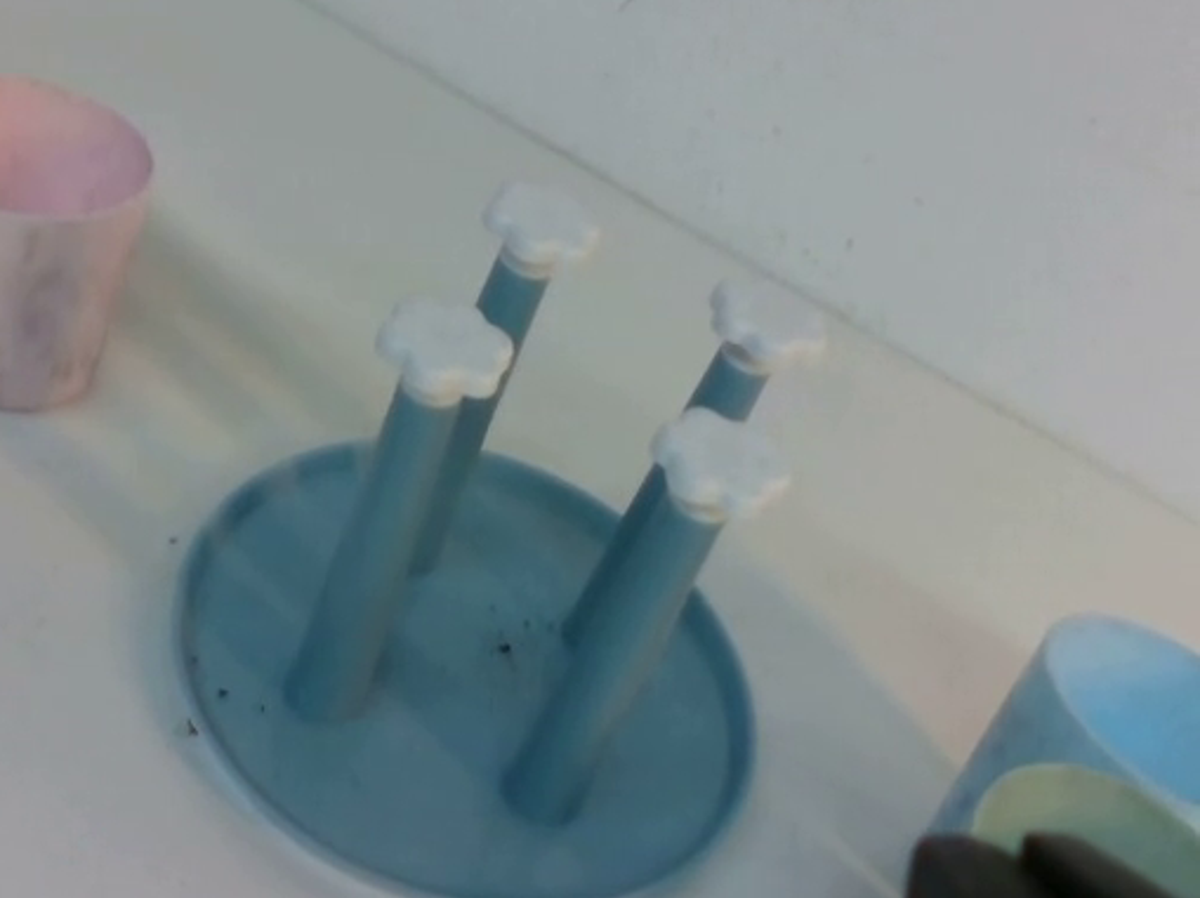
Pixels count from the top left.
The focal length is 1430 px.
Operator: To head to the white flower cap at (449,354), should the light blue cup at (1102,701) move down or up in the image? Return JSON.
Robot: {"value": "up"}
Operator: The white flower cap at (449,354) narrower than 19 millimetres? Return JSON.
Robot: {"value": false}
Operator: To put the white flower cap at (449,354) where the light blue cup is, should it go right or left in the photo? Return JSON.
Robot: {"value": "right"}
